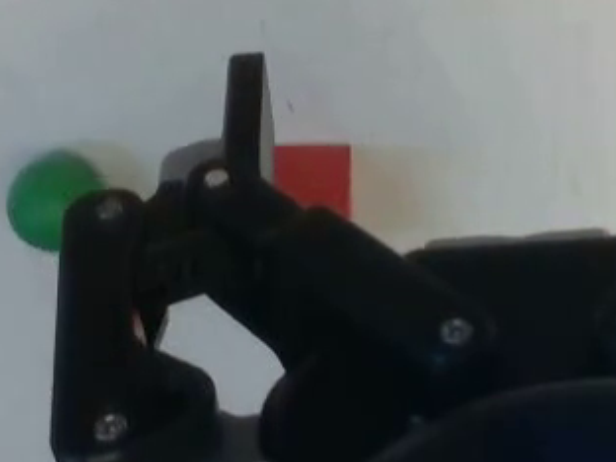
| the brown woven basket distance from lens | Not in view |
| viewer distance to the spot at (484, 83) | 50.7 cm |
| the red cube depth | 51.8 cm |
| camera depth of the spot at (478, 135) | 52.6 cm |
